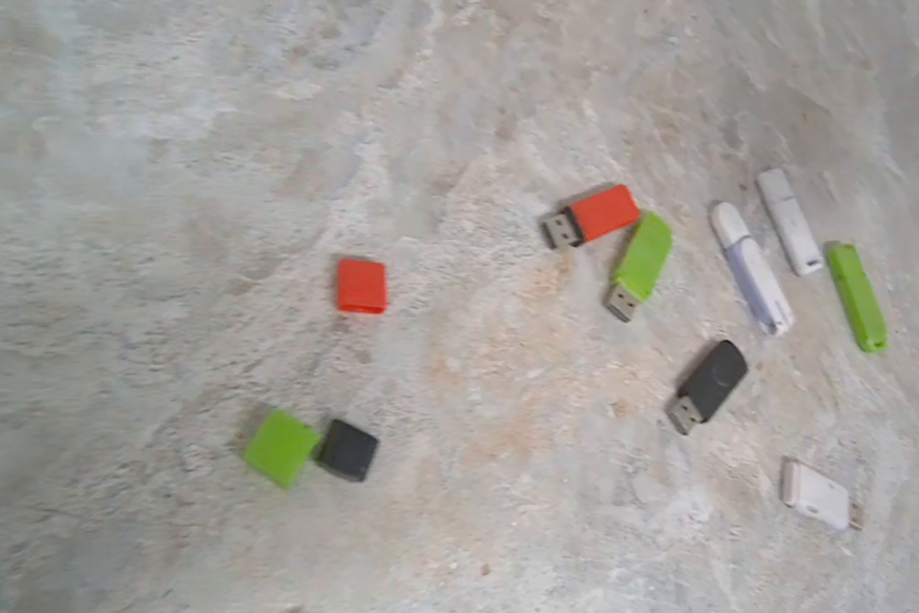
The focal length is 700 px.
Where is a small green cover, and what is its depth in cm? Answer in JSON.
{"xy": [279, 450], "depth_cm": 21.1}
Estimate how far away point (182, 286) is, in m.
0.217
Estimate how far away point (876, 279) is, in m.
0.411
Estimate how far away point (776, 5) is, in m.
0.440
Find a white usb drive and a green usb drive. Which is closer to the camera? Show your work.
White usb drive: pixel (805, 253), depth ≈ 37.3 cm
Green usb drive: pixel (636, 276), depth ≈ 30.8 cm
Comparison: 30.8 < 37.3
Closer to the camera: green usb drive
